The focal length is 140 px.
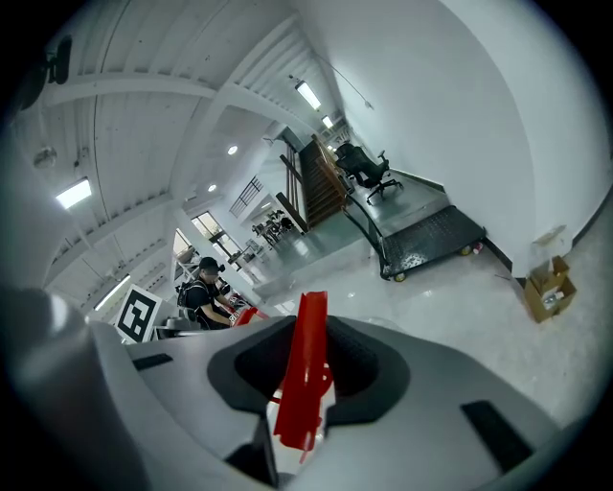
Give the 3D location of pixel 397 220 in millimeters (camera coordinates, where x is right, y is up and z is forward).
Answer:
(974, 295, 1447)

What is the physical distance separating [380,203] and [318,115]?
3.714m

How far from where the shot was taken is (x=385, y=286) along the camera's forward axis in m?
1.277

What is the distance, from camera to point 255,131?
18.930 feet

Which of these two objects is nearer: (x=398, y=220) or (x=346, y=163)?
(x=398, y=220)

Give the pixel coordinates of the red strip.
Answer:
(305,375)

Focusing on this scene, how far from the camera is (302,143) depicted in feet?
20.369

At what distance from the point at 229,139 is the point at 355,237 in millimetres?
6938

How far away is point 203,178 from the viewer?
5.883m

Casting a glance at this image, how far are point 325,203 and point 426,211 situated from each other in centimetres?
280.0

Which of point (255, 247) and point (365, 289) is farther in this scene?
point (255, 247)

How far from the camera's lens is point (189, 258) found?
97.57 inches

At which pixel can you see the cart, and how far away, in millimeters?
(426,235), 1143 millimeters

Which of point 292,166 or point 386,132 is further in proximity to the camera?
point 292,166

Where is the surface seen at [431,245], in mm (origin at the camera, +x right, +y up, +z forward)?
(1040, 7, 1028)

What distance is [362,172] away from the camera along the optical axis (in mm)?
2052

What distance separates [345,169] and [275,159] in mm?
3577

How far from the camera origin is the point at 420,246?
1111mm

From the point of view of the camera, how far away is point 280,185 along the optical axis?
403.5 centimetres
